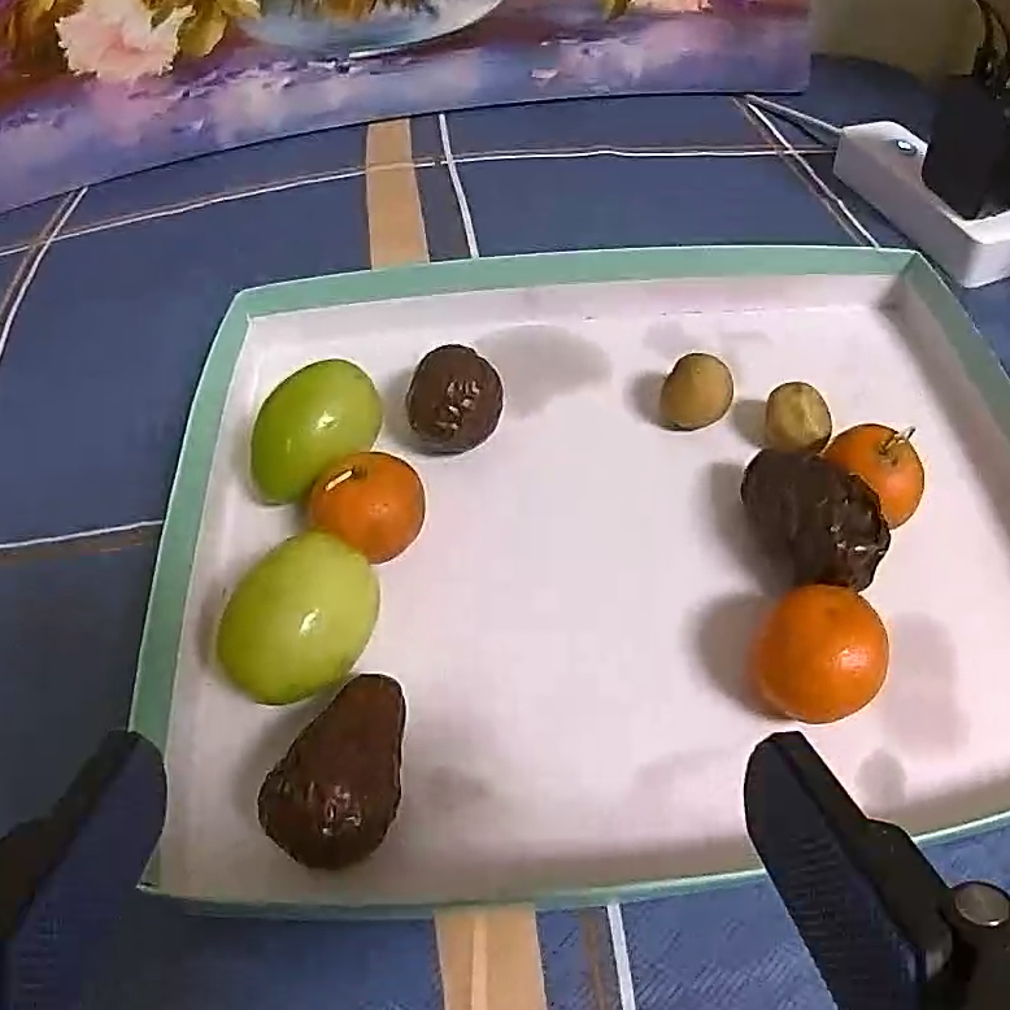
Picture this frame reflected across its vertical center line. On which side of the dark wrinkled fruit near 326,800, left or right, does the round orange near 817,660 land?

Left

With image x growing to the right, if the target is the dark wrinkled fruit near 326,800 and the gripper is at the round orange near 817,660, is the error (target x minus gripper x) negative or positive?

Negative

